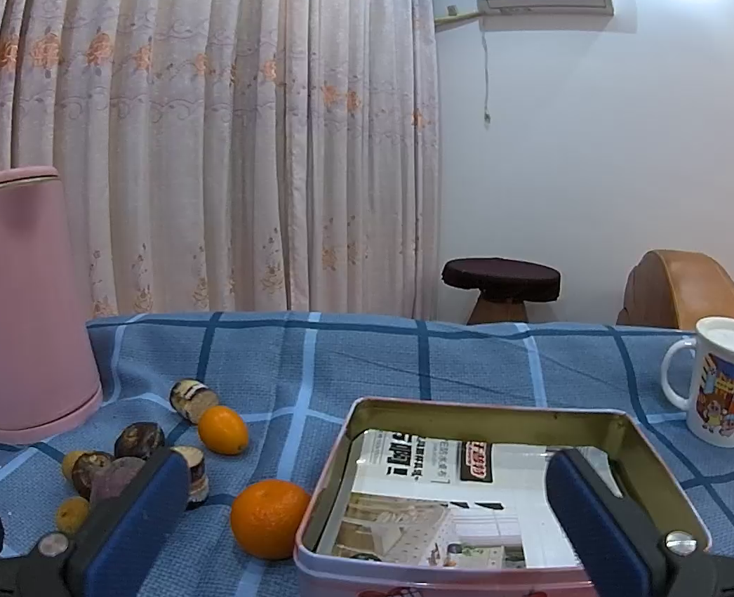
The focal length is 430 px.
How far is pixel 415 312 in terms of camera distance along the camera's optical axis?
2.540m

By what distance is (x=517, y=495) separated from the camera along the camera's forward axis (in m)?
0.247

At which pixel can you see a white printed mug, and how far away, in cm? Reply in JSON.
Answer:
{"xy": [723, 380], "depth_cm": 26.4}

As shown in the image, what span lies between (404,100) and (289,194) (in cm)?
103.8

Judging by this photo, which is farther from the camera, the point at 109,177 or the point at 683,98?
the point at 683,98

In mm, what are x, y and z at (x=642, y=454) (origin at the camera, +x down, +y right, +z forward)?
(97, 180, 224)

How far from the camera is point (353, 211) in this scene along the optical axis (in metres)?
1.934

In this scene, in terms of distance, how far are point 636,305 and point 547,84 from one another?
1415 millimetres

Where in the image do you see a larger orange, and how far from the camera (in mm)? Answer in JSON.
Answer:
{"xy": [270, 518], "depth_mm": 193}

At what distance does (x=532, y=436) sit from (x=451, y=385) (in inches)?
4.06

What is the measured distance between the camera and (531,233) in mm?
2436

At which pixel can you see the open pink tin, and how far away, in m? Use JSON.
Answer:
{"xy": [446, 593], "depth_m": 0.143}

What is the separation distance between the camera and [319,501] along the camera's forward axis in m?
0.195

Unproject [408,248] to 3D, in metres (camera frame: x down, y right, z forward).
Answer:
(-0.275, 0.227, 2.374)

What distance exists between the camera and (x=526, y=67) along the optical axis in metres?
2.187

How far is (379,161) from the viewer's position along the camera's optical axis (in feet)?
6.911

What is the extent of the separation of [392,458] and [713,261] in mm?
1482

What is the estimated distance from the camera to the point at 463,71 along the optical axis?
2.390 meters

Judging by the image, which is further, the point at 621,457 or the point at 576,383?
the point at 576,383
